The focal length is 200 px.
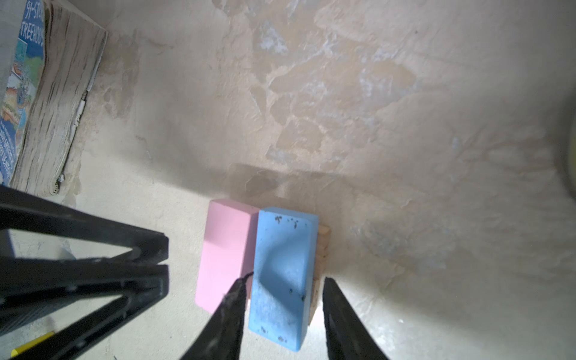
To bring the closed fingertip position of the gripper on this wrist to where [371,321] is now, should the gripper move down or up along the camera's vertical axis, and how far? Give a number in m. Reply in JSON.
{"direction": "down", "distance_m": 0.023}

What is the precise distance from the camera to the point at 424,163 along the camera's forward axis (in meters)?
0.102

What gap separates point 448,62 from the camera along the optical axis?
9.8cm

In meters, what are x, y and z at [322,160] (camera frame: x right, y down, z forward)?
(0.023, -0.010, 0.122)

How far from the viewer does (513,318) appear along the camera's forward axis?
0.089m

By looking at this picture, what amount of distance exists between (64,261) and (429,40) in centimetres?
17.7

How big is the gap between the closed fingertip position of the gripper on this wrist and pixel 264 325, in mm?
25

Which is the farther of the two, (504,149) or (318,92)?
(318,92)

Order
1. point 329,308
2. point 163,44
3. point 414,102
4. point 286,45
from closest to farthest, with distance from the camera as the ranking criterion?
1. point 329,308
2. point 414,102
3. point 286,45
4. point 163,44

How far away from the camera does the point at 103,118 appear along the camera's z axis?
21.2 cm

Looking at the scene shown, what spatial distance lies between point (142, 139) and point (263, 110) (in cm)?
12.8

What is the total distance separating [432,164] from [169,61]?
0.207 m

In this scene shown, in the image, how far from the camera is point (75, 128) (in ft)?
0.757

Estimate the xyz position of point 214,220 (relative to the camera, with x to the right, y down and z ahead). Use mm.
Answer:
(-41, 23, 117)

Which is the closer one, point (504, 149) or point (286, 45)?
point (504, 149)

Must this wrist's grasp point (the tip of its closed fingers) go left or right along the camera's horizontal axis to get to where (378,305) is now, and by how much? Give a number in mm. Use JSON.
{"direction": "right", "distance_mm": 52}

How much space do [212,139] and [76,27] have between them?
0.584ft

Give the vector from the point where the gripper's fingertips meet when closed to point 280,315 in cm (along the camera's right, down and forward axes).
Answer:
(-0.1, 1.4, 0.7)

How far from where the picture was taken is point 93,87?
220 mm

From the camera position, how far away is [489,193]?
3.62 inches

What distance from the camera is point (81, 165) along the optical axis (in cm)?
22.9

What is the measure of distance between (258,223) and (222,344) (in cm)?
5.5

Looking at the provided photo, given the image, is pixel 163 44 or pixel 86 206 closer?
pixel 163 44

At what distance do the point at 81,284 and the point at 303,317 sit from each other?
8.9 centimetres

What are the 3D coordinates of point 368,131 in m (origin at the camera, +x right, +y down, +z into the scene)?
(0.046, -0.024, 0.112)

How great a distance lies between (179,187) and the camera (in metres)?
0.168

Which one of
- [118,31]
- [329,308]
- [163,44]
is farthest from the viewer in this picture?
[118,31]
